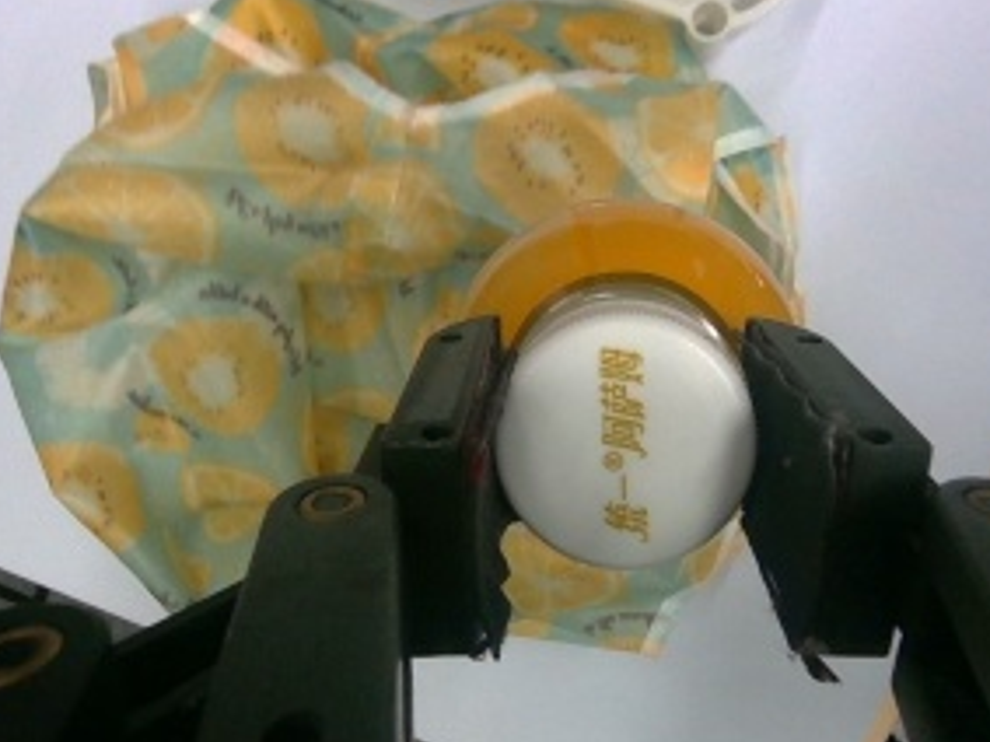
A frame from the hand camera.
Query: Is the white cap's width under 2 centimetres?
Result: no
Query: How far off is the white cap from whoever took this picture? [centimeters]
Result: 9.1 centimetres
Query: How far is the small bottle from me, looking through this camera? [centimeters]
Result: 11.7 centimetres
